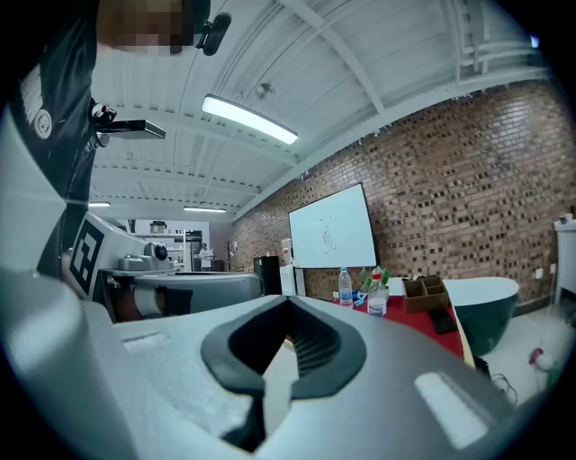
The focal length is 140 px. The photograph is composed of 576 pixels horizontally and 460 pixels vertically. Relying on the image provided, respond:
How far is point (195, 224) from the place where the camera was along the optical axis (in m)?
4.773

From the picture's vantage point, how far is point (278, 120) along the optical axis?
172.9cm

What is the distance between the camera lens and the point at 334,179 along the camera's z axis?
6.375ft

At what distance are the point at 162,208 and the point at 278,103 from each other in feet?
15.003

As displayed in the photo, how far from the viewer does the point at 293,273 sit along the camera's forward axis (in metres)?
2.126

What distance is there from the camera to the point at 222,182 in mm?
3068

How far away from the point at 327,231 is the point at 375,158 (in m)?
1.159

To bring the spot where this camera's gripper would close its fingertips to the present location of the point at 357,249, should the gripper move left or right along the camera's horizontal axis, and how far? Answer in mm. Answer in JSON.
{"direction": "right", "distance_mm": 751}

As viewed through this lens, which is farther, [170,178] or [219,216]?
[219,216]

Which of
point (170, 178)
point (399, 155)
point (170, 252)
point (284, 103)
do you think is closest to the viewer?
point (399, 155)

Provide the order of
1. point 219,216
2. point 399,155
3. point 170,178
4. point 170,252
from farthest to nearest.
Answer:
point 219,216, point 170,252, point 170,178, point 399,155

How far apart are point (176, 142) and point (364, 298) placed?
3.097 meters

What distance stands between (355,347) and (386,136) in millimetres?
2167

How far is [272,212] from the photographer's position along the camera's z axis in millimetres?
3160

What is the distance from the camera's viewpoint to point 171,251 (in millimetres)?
3313

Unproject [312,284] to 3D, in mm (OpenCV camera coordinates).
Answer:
(418, 974, 2198)

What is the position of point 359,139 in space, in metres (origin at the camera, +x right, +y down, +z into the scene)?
(1.023, -1.269, 1.612)

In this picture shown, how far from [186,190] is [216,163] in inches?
69.63

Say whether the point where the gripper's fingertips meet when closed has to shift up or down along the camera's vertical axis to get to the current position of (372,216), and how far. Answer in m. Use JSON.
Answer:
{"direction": "up", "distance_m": 0.186}

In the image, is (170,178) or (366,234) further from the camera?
(170,178)

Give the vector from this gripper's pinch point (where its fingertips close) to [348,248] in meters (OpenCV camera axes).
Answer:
(0.683, 0.179, 1.325)

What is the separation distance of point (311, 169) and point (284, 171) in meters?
0.839

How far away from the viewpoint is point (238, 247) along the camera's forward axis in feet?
15.794

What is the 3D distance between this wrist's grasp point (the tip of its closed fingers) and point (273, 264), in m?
2.853

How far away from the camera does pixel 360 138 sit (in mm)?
1603

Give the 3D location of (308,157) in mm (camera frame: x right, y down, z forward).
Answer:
(370, -1309, 2342)

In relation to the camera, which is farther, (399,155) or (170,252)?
(170,252)
